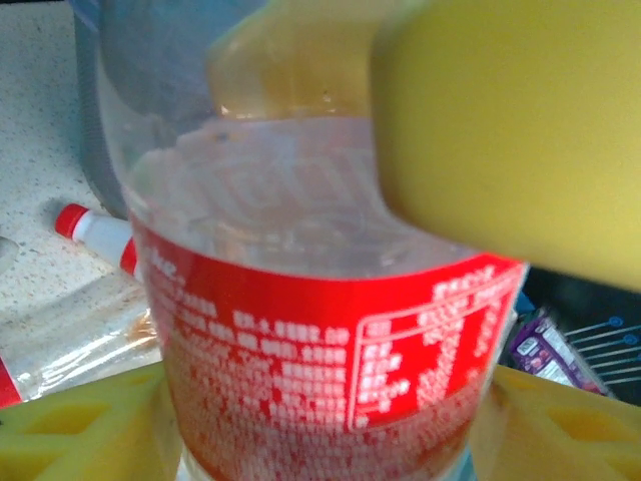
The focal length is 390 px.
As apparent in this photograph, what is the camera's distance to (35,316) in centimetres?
30.8

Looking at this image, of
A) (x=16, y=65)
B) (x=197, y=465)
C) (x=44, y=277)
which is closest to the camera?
(x=197, y=465)

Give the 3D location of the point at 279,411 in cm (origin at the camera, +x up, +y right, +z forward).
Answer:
(-2.7, -0.6, 6.1)

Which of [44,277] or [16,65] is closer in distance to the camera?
[44,277]

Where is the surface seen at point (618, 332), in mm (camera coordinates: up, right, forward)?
(-148, 478, 619)

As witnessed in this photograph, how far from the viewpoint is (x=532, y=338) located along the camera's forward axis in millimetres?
593

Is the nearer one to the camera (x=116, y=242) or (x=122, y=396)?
(x=122, y=396)

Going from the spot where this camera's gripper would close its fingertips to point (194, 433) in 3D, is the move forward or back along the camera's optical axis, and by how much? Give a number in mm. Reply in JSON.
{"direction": "back", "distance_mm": 20}

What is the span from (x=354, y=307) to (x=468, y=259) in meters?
0.017

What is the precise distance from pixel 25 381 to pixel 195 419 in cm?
30.3

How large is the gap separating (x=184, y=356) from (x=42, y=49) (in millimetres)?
493

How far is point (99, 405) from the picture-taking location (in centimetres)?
6.9

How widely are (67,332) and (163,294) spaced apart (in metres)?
0.318

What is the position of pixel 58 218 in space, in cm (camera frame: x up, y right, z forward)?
(1.8, -22.1, 32.7)

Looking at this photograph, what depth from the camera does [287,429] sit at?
0.063m

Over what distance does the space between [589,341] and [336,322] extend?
77.1 cm

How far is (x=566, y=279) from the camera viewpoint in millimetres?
634

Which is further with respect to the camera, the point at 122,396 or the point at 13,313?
the point at 13,313

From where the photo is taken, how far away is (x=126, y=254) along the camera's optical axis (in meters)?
0.324

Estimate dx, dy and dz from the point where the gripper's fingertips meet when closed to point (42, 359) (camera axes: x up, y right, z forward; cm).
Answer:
(-5.8, -21.6, 20.5)

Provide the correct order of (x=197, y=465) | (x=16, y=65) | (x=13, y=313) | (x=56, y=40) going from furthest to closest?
(x=56, y=40) → (x=16, y=65) → (x=13, y=313) → (x=197, y=465)

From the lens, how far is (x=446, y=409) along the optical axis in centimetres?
6.7

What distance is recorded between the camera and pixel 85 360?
312 millimetres

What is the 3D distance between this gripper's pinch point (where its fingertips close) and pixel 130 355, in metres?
0.295

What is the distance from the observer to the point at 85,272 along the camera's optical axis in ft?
1.115

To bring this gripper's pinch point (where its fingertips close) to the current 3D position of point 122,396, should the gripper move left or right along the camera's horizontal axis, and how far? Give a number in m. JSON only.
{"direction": "left", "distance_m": 0.038}
